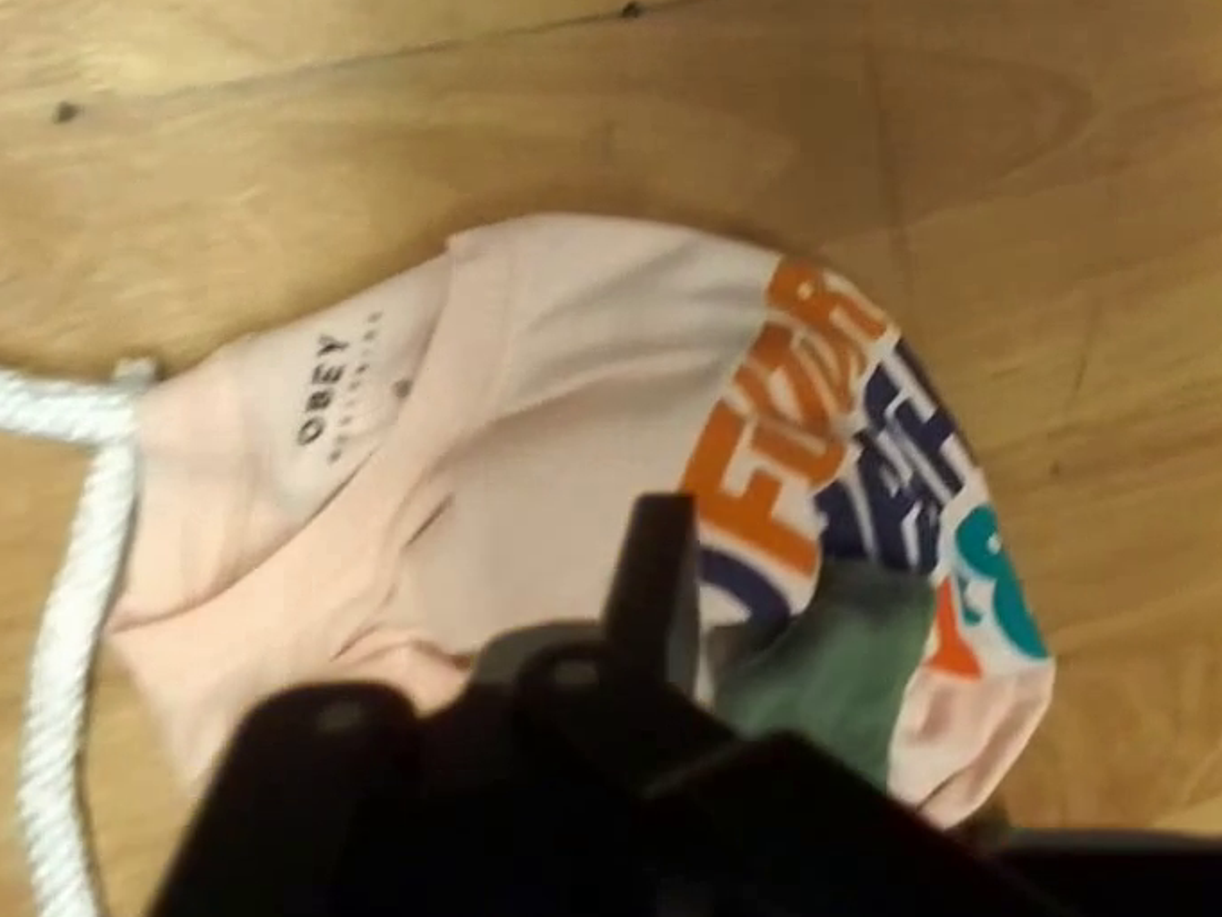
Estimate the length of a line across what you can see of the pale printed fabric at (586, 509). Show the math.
Physical size ~ 23.5 cm
Endpoints: (143, 483), (998, 534)
Apparent size = sqrt((998 - 143)**2 + (534 - 483)**2) = 857 px
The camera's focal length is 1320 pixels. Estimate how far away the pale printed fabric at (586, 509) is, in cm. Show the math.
Depth = focal length * physical size / apparent size = 1320 * 23.5 / 857 = 36.2 cm
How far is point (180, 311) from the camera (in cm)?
34.2
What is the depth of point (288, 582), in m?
0.355
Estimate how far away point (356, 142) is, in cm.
34.8
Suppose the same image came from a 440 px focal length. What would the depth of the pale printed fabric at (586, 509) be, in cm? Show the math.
Depth = focal length * physical size / apparent size = 440 * 23.5 / 857 = 12.1 cm
